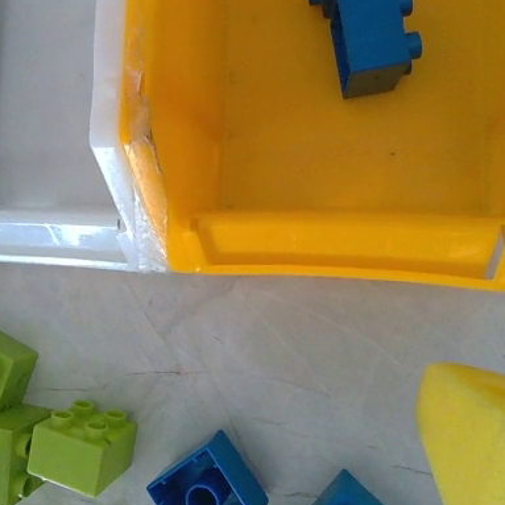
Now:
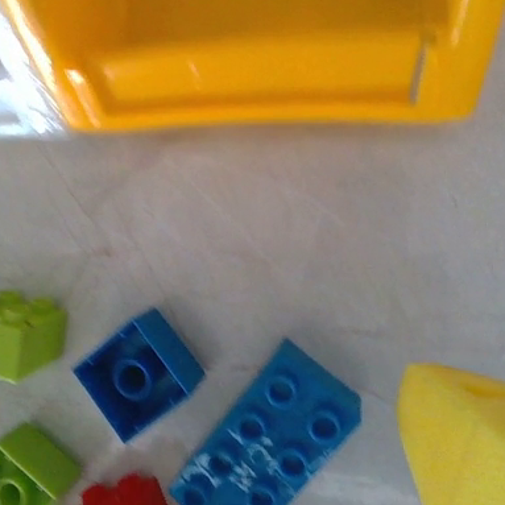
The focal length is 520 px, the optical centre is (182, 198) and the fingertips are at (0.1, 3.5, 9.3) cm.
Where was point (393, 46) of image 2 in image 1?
[474, 234]
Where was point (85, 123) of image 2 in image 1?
[186, 267]
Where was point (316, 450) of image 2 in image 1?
out of view
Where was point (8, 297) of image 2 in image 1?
[84, 409]
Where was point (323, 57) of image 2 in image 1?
[409, 237]
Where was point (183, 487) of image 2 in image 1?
out of view
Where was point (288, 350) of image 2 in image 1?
[347, 483]
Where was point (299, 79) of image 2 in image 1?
[385, 251]
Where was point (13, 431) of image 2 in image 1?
out of view
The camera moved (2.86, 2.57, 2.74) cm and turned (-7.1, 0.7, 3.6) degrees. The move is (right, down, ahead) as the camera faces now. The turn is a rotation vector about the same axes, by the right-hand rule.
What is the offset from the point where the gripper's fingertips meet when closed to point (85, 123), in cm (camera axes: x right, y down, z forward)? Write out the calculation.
In image 1: (186, 267)
Lens distortion: small
Without the rotation = (186, 267) rotated by (7.1, -0.7, -3.6) degrees = (182, 202)
Shift in x = 182 - 85 = 97 px
Pixels from centre = 182 - 182 = 0 px
Depth = (focal length * move right - pixels from centre * move ahead) / shift = (520 * 2.86 - 0 * 2.74) / 97 = (1487.2 - 0) / 97 = 1487.2 / 97 = 15.3 cm
Right of the camera = (x - centre x) * depth / focal length = (85 - 182) * 15.3 / 520 = -2.9 cm
Down from the camera = (y - centre y) * depth / focal length = (123 - 198) * 15.3 / 520 = -2.2 cm
Offset = (right, down, depth) - fingertips = (-2.9, -2.2, 15.3) - (0.1, 3.5, 9.3) = (-3.0, -5.7, 6.0) cm
Would the fingertips close on that exact spot? no
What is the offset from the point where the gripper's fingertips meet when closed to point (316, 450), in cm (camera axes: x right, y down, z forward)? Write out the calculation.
In image 1: out of view, so can't triangulate
Estimated depth ≈ 15.8 cm
Right of the camera = (x - centre x) * depth / focal length = (316 - 182) * 15.8 / 520 = 4.1 cm
Down from the camera = (y - centre y) * depth / focal length = (450 - 198) * 15.8 / 520 = 7.7 cm
Offset = (right, down, depth) - fingertips = (4.1, 7.7, 15.8) - (0.1, 3.5, 9.3) = (4.0, 4.2, 6.5) cm
Would the fingertips close on that exact spot? no
